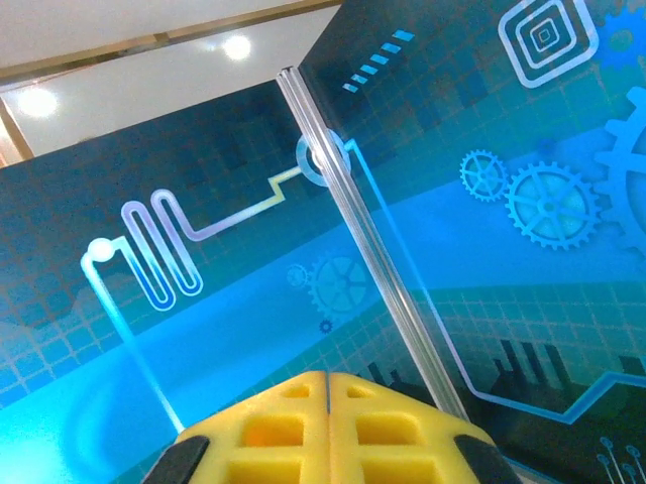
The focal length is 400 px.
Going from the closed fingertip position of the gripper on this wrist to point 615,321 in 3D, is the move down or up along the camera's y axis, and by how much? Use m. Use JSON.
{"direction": "down", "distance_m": 0.063}

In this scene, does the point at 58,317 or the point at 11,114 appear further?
the point at 11,114

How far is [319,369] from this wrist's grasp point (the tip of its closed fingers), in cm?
74.1

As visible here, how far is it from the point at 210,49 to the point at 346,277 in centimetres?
239.1

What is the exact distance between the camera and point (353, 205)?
2.787ft

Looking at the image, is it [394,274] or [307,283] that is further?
[394,274]

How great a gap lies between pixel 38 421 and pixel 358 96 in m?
0.749

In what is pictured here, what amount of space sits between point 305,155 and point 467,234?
377 mm

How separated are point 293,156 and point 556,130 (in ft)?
1.649

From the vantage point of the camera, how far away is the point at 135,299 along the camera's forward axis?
0.678 metres

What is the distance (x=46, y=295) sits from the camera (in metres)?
0.626

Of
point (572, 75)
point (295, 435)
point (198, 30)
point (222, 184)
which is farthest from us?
point (198, 30)

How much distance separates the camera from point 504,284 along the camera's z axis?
0.637 m

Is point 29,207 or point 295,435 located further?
point 29,207

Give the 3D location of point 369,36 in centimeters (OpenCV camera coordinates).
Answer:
(7.2, -33.4, 62.6)

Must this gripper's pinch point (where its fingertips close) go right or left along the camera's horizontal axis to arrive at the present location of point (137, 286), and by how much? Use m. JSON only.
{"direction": "left", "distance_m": 0.325}

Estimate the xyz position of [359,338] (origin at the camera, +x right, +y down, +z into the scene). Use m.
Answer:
(0.076, 0.198, 0.848)

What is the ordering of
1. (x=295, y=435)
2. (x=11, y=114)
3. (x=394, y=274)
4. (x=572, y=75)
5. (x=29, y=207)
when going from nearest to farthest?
(x=295, y=435), (x=572, y=75), (x=29, y=207), (x=394, y=274), (x=11, y=114)

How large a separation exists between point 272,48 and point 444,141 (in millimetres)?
2626

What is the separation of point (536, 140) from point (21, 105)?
2604 millimetres

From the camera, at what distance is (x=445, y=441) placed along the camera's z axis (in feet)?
0.200

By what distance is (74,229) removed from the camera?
0.651 metres

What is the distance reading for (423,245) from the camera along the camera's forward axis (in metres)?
0.757

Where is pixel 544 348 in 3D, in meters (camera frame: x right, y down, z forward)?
(0.352, 0.164, 0.626)

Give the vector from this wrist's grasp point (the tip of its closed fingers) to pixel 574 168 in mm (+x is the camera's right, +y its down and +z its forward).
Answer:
(297, -127, 374)

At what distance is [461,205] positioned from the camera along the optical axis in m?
0.635

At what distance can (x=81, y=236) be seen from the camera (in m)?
0.654
